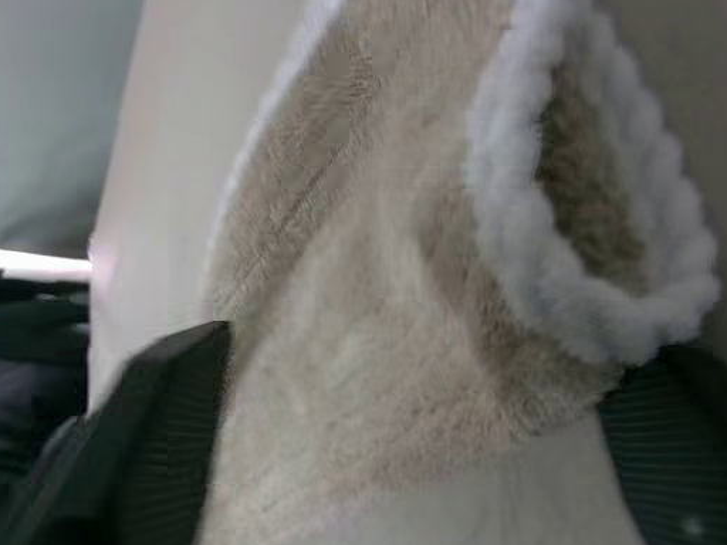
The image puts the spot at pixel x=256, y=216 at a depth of 18.5 centimetres.
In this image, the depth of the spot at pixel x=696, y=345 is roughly 7.6 centimetres.
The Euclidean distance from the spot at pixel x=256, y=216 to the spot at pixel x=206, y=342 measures 9.9 centimetres.
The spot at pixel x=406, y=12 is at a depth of 12.7 centimetres.
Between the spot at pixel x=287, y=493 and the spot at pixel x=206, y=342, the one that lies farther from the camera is the spot at pixel x=287, y=493.
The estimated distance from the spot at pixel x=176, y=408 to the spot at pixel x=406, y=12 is 9.9 centimetres.
